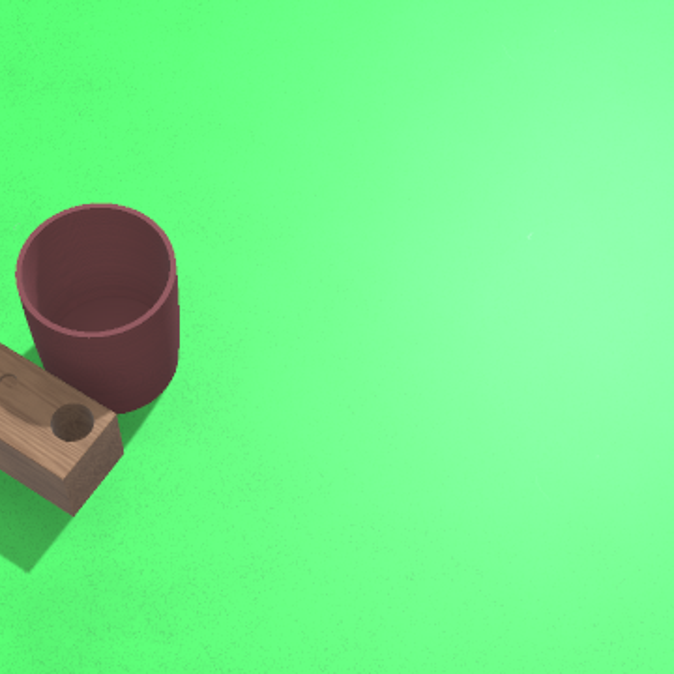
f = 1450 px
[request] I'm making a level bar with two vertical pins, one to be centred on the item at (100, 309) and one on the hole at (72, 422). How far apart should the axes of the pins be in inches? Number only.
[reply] 3.4
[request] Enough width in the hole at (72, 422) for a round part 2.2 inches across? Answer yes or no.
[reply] No.
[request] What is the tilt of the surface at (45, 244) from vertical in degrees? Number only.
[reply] 1
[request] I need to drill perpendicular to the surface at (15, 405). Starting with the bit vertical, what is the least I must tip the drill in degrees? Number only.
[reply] 0
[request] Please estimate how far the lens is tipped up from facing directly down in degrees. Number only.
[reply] 31
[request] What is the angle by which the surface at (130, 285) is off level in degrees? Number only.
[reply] 86
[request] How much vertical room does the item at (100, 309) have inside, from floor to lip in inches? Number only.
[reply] 4.2
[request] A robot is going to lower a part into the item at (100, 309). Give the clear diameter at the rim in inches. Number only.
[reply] 3.8
